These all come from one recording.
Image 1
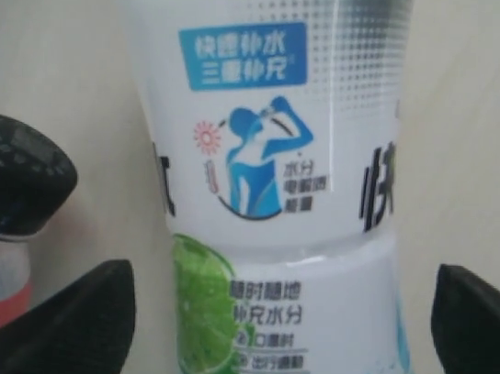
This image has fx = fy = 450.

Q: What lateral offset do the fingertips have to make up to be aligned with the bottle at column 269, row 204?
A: 0.005 m to the left
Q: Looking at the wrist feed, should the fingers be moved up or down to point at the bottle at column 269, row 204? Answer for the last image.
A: Up
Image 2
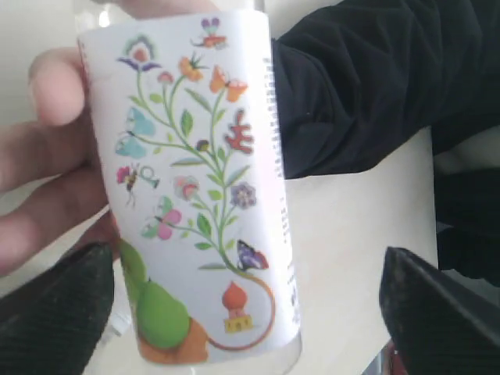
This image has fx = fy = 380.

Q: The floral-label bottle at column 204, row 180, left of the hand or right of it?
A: Left
